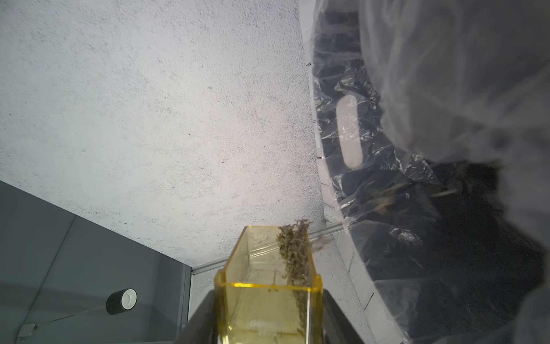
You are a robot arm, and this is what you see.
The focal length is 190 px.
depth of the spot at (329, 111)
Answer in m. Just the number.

0.209

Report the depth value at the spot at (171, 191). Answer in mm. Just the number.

526

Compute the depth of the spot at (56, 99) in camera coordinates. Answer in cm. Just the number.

31.9

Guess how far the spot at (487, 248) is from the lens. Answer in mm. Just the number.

176

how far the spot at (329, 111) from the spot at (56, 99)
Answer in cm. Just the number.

43.7

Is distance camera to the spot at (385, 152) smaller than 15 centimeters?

No.

